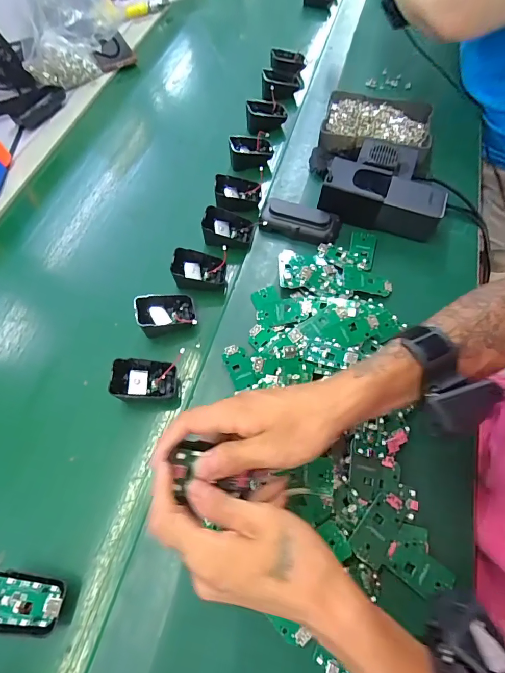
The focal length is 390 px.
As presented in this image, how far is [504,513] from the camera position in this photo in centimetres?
34.3

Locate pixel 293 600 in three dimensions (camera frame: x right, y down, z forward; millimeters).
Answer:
(24, 157, 230)

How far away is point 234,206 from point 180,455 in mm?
391

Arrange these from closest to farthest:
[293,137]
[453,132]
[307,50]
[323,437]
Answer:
[323,437] → [293,137] → [453,132] → [307,50]

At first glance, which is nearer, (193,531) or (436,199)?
(193,531)

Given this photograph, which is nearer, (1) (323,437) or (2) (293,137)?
(1) (323,437)

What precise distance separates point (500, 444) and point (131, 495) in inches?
14.25

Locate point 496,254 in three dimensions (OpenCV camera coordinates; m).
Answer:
(0.511, -0.171, 0.824)

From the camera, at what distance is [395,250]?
0.52 meters

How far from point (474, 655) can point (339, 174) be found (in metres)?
0.49

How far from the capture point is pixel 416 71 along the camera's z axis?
69.8cm

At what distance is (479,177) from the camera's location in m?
0.73

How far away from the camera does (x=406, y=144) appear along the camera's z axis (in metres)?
0.59

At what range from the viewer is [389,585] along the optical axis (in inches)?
13.31

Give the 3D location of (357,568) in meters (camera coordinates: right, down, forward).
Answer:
(0.092, 0.206, 0.345)

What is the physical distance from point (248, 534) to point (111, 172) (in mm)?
591

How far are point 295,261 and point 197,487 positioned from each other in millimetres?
315

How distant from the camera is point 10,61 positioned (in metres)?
0.73

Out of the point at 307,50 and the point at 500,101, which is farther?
the point at 307,50

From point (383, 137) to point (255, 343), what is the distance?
0.40 meters

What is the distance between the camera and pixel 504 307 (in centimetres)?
32.6

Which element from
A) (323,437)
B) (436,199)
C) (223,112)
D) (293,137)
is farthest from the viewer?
(223,112)

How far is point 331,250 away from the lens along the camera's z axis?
51.4 centimetres
